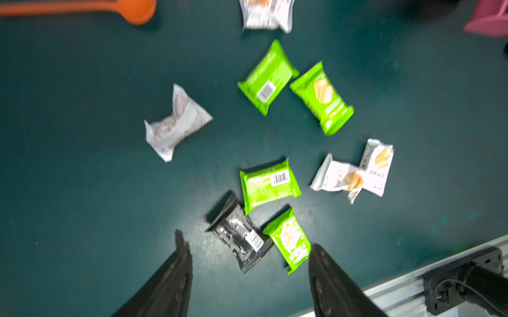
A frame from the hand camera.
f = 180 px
A horizontal line sweeps down the photo from the top edge. Which of the white packet @ 166,132 or the green packet @ 268,78 does it touch first?
The green packet.

If you walked around to the far side and faced the camera, would the white packet @ 166,132 be on your right or left relative to the green packet @ 268,78?
Right.

Using column numbers that increase to the right, is the column of the white packet @ 166,132 the bigger number compared with the green packet @ 268,78?
No.

